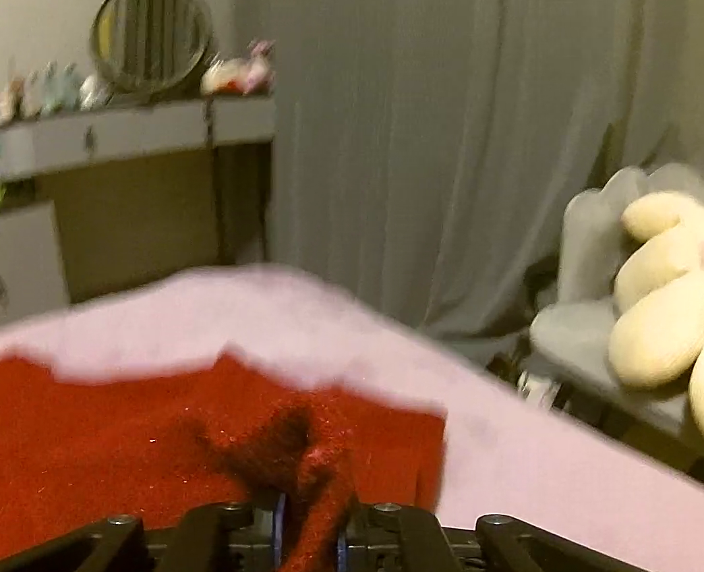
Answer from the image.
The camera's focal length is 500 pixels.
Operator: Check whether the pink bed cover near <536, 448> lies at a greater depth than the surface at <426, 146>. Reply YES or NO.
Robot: NO
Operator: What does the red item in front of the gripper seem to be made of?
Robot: Soft fabric, perhaps knitted
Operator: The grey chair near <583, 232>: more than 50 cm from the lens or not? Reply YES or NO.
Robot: YES
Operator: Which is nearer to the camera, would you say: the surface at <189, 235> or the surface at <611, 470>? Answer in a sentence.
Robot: For the surface at <189, 235> versus the surface at <611, 470>, closer to the camera is the surface at <611, 470>.
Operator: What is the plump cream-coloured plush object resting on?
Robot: It is resting on a grey chair.
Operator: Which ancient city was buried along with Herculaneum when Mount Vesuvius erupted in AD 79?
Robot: Pompeii was buried by the eruption of Mount Vesuvius.
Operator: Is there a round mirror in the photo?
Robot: Yes, there is.
